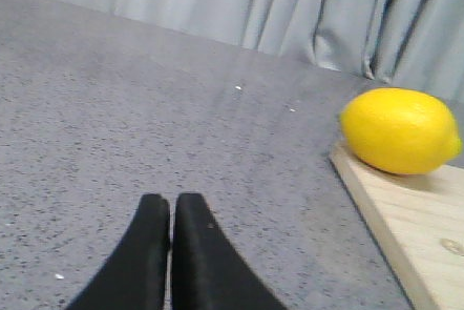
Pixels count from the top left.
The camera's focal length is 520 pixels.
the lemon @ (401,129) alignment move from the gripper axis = right 17.0 cm, down 9.4 cm
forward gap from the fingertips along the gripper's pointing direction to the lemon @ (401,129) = 24.5 cm
